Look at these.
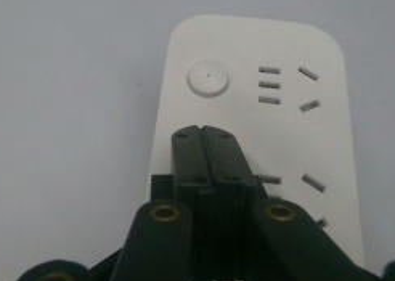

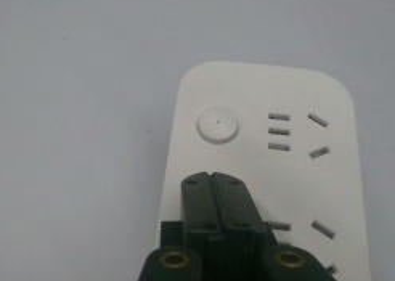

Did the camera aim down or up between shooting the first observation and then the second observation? up
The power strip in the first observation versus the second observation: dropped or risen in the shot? risen
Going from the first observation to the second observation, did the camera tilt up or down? up
